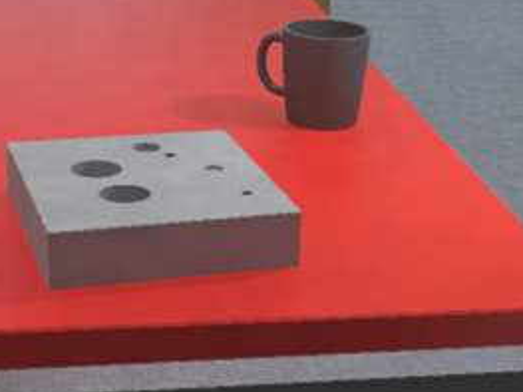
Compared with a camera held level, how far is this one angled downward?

21°

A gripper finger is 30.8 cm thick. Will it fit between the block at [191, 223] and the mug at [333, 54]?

no

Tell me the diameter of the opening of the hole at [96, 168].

4.0 cm

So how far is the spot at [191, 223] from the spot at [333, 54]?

36.9 cm

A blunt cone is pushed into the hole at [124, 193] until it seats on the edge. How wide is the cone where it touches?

3.8 cm

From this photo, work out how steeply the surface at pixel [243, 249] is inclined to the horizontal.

90°

